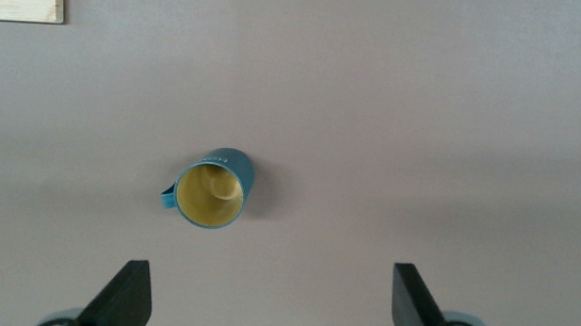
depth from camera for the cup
It's 56.0 cm away.
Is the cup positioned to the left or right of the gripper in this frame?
Should be left.
